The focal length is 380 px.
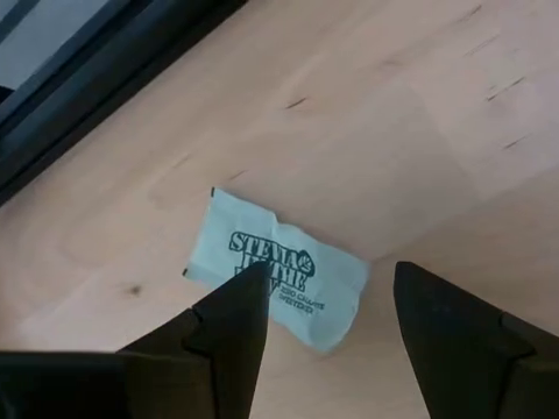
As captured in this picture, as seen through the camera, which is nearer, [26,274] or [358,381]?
[358,381]

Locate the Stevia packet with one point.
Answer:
(277, 270)

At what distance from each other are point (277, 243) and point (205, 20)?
0.077 meters

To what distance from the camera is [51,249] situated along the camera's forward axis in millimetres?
149

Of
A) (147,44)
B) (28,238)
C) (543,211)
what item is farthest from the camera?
(28,238)

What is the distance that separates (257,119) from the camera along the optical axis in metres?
0.122

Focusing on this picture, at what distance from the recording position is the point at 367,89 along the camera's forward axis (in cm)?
11.1

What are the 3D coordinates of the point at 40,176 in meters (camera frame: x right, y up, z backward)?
(-0.095, 0.013, -0.151)

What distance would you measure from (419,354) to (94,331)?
0.116m

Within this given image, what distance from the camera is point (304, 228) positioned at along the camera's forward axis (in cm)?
11.7

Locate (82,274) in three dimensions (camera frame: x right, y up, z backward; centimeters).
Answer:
(-7.5, -2.5, -14.4)

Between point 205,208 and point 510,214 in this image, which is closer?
point 510,214

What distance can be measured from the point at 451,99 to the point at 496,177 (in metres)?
0.025

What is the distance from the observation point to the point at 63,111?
0.439ft

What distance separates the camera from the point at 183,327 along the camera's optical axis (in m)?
0.067

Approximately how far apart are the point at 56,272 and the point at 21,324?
0.028m

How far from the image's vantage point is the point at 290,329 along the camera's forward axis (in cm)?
11.7

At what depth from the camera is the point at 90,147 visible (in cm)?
14.3
